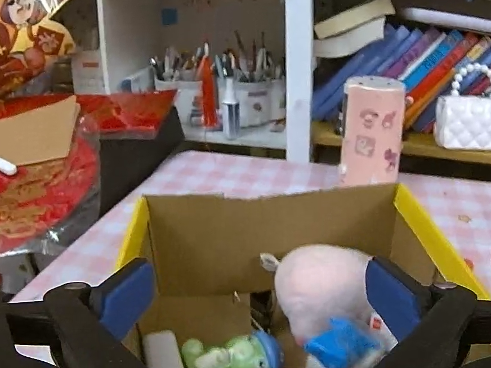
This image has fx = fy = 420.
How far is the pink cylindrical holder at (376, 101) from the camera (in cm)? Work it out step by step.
True size ≈ 8.1 cm
Edge pixels: (343, 129), (402, 134)
Size in the image = √((402 - 343)² + (134 - 129)²) = 59 px
Distance = focal length × true size / size in the image = 420 × 8.1 / 59 = 57.7 cm
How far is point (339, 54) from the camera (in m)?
0.67
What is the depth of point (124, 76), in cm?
88.4
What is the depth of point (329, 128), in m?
0.74
